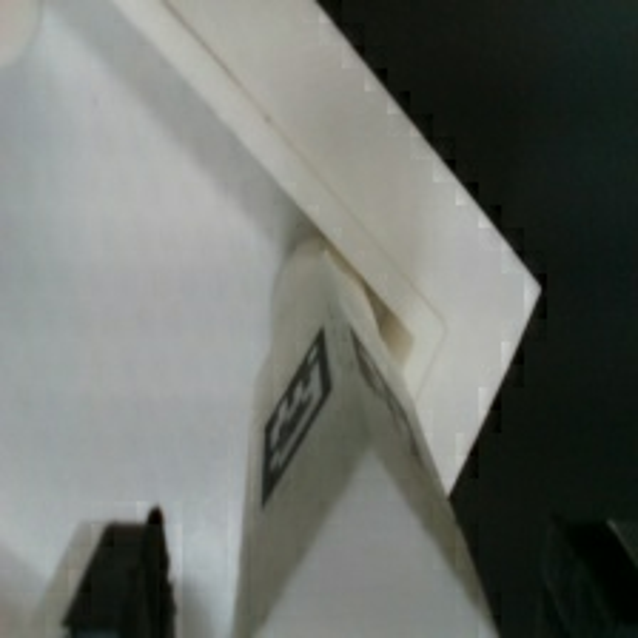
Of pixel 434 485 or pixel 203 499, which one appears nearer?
pixel 434 485

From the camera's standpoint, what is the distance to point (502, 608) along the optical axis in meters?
0.189

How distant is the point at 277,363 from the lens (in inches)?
4.62

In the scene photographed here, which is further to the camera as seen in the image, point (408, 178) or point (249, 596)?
point (408, 178)

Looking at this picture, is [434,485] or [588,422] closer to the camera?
[434,485]

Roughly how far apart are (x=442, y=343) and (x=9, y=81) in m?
0.135

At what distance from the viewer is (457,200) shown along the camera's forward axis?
12.5 centimetres

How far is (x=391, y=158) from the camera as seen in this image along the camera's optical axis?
4.76 inches

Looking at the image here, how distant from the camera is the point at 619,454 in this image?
179 mm

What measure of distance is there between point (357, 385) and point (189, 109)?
88 millimetres

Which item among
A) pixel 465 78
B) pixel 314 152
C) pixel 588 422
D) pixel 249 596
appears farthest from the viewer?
pixel 588 422

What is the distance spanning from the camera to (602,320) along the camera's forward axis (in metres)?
0.167

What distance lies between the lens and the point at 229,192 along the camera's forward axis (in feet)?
0.475

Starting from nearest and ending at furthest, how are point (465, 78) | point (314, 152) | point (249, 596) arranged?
point (249, 596), point (314, 152), point (465, 78)

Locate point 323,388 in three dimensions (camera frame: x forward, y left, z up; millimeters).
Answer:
(88, 0, -8)

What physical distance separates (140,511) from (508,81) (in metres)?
0.152

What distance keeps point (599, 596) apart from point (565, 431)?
0.114 meters

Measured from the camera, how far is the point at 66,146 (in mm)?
138

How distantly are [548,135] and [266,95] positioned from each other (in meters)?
0.098

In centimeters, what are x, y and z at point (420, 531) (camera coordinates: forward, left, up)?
(6.6, -1.4, -1.8)

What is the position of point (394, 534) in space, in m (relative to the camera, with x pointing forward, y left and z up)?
(0.066, -0.010, -0.018)

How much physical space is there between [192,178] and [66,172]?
38 mm

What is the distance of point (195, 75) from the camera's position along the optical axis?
11.3 cm
